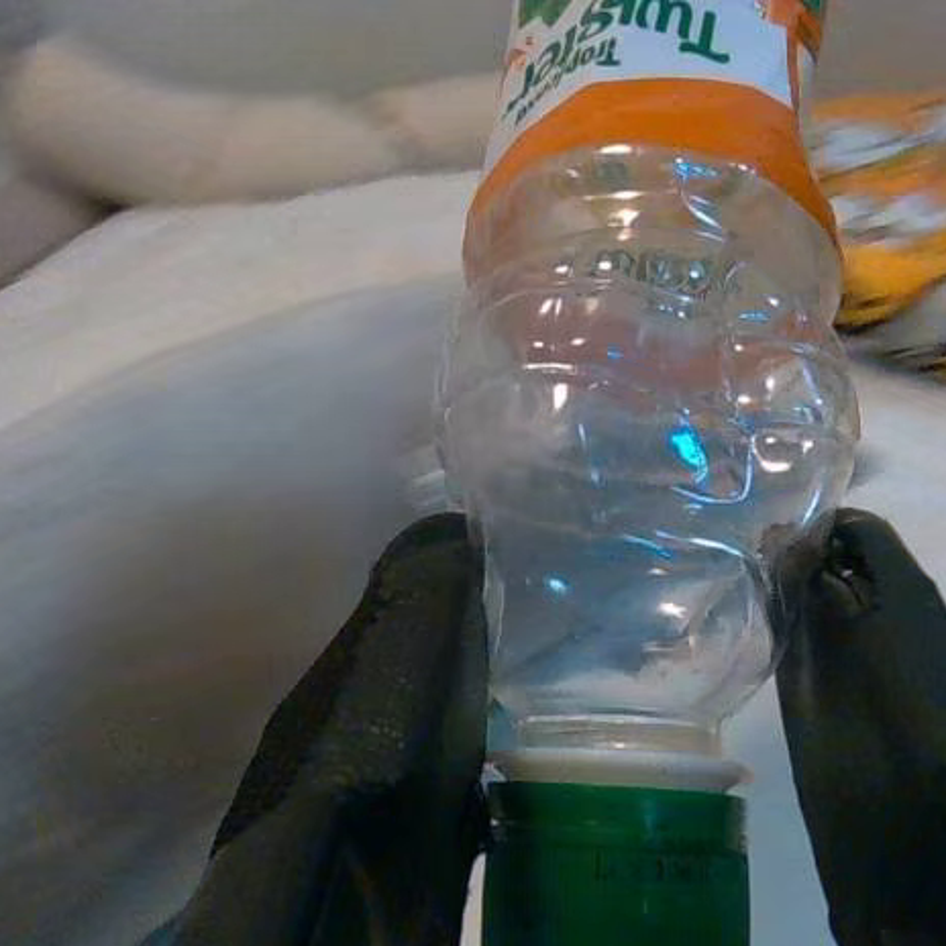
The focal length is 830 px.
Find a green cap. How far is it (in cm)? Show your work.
Position in the image: (614, 879)
Edges: (484, 879), (749, 879)
Size in pixels = 749 − 484 = 265 px
True size ≈ 2.6 cm
Depth = focal length × true size ÷ size in pixels = 830 × 2.6 ÷ 265 = 8.1 cm
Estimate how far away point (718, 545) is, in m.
0.084
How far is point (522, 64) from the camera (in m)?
0.117
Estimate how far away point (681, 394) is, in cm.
8.6
